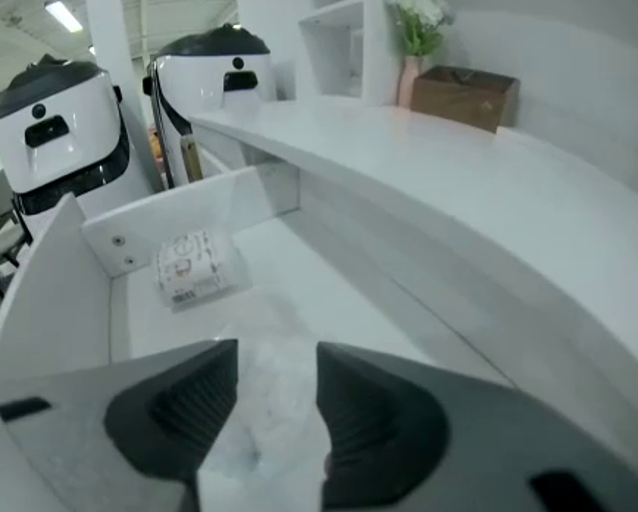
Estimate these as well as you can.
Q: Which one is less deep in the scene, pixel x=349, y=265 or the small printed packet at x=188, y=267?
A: the small printed packet at x=188, y=267
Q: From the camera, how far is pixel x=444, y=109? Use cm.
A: Around 37.0cm.
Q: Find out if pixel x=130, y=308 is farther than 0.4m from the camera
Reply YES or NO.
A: NO.
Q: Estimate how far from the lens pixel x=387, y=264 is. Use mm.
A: 238mm or so.
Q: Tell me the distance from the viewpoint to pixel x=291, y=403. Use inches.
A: 5.8in, roughly.
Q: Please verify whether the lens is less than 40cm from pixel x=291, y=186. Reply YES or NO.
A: YES.
